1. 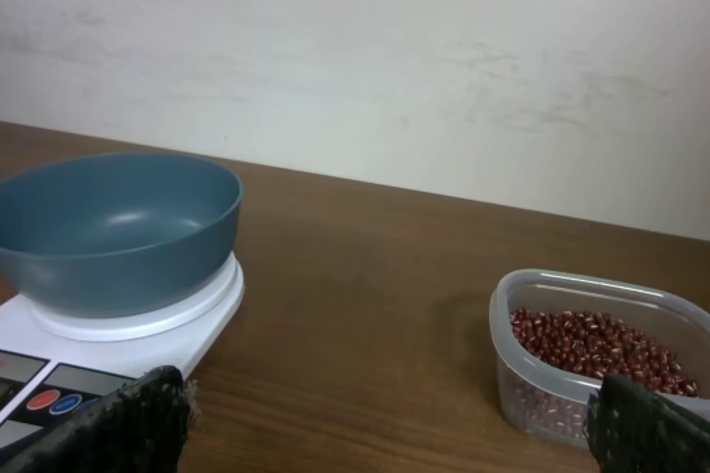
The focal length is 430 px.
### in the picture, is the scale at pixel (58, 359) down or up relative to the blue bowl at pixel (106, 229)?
down

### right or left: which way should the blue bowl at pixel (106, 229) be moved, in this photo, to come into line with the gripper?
right

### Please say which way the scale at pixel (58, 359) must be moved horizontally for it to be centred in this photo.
right

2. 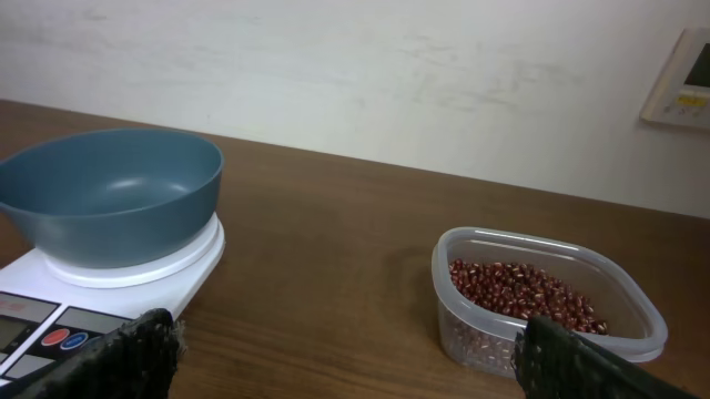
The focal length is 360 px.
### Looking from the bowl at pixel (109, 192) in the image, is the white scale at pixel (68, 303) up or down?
down

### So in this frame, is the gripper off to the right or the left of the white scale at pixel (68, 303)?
right

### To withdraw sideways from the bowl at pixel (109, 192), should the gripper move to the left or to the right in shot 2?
right

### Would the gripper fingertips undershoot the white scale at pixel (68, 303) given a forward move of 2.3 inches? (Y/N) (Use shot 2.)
Y

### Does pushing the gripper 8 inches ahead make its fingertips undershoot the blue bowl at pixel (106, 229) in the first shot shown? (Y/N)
Y

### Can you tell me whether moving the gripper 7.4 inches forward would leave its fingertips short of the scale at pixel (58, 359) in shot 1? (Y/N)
N

